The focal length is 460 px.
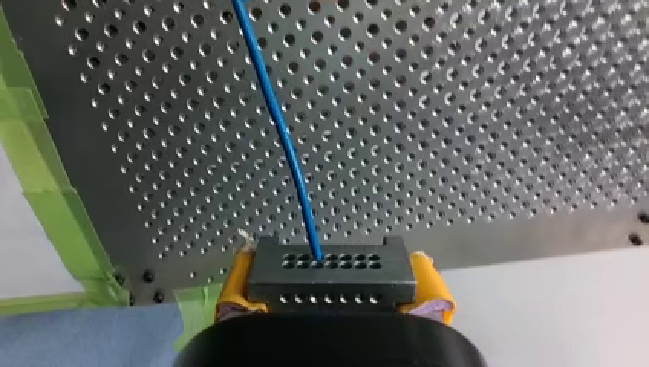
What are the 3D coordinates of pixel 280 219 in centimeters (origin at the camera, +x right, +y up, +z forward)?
(-4.2, -2.1, 42.8)

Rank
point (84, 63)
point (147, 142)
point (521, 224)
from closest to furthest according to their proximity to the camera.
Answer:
point (84, 63)
point (147, 142)
point (521, 224)

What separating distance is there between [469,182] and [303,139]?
0.515 feet

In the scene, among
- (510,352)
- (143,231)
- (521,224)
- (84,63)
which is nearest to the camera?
(84,63)

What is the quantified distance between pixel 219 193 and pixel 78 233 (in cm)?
13.7

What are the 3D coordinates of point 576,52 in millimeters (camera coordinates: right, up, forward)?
(190, 110, 352)

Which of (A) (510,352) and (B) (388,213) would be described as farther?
(A) (510,352)

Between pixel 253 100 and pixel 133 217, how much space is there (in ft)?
0.529

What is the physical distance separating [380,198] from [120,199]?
230 mm

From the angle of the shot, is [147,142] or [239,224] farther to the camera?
[239,224]

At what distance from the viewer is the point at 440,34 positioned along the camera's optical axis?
1.105 feet

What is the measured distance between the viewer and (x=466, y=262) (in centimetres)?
48.2

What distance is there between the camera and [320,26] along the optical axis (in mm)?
326

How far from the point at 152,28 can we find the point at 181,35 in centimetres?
1.9

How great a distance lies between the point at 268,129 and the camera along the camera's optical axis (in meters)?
0.371

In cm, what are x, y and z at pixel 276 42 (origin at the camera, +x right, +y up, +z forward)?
(-3.6, 11.0, 33.0)

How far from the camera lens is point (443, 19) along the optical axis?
329 mm

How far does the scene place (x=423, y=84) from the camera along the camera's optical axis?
0.358 meters

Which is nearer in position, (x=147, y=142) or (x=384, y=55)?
(x=384, y=55)

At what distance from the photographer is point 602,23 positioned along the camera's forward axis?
1.117ft

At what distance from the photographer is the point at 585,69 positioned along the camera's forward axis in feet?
1.187

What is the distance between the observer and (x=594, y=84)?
1.216 feet
